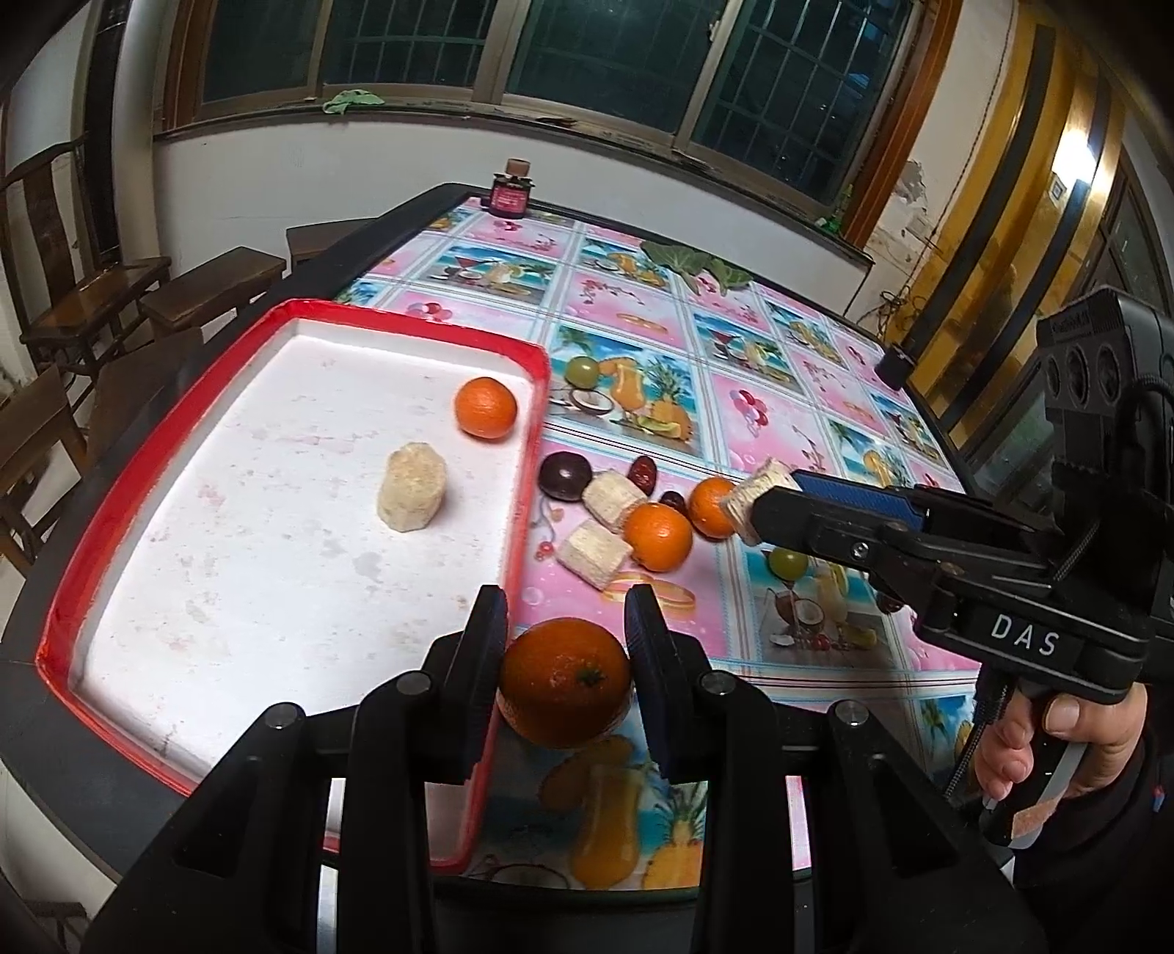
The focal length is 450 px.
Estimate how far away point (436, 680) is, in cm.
8.1
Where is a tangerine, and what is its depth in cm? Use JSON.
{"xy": [483, 405], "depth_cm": 24.4}
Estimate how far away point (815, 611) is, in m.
0.245
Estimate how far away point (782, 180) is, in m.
1.197
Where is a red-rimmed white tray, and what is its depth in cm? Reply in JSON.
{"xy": [234, 577], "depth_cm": 16.5}
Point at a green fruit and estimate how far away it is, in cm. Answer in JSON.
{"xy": [580, 372], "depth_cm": 32.2}
